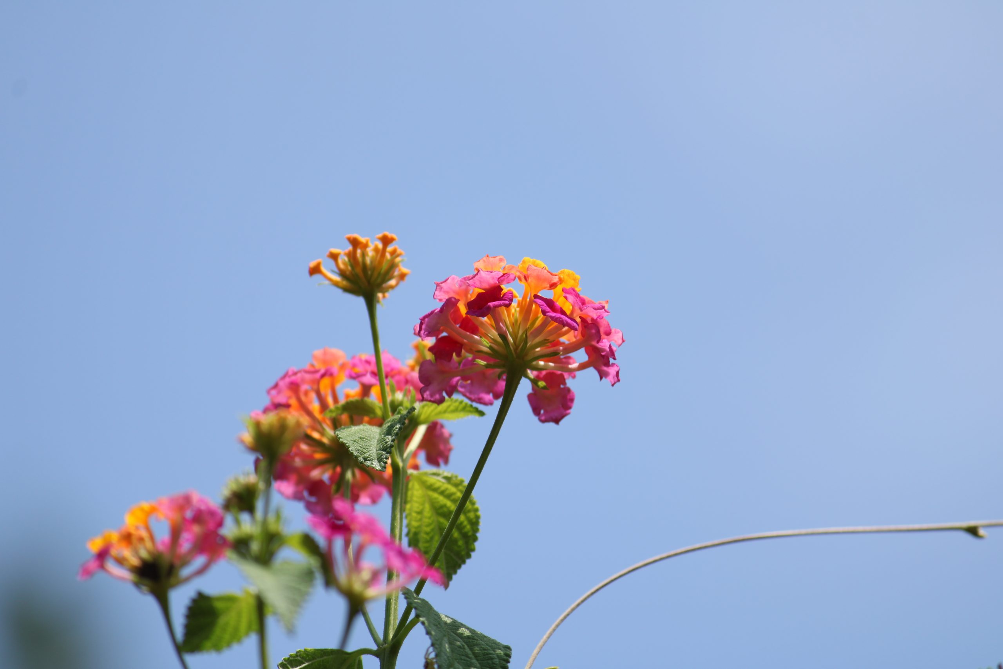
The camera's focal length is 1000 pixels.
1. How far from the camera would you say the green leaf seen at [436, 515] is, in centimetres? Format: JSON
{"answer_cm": 18.5}
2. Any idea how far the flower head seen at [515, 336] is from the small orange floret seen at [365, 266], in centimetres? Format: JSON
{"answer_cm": 3.4}
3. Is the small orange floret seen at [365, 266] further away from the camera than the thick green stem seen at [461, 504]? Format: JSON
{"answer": true}
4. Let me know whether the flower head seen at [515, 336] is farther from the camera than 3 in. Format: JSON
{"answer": true}
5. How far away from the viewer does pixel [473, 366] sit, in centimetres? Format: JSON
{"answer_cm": 16.7}
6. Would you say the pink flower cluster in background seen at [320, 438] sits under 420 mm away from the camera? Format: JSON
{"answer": true}
